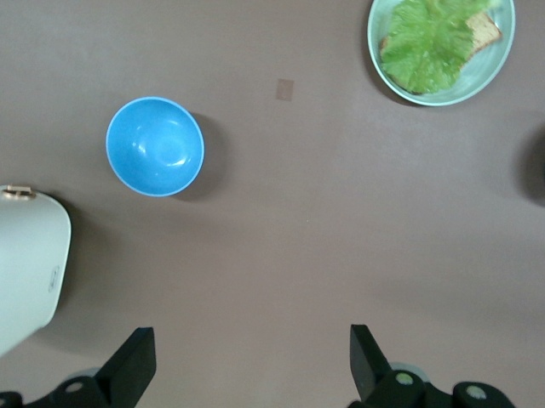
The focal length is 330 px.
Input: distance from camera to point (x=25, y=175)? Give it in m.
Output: ~0.513 m
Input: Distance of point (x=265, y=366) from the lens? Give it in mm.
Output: ~576 mm
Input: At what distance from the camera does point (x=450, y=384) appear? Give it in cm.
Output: ~57.7 cm
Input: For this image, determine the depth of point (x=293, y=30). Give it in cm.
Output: ~46.6 cm
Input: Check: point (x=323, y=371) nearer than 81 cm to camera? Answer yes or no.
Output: yes
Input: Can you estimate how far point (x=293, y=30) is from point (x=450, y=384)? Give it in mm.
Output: ~642 mm
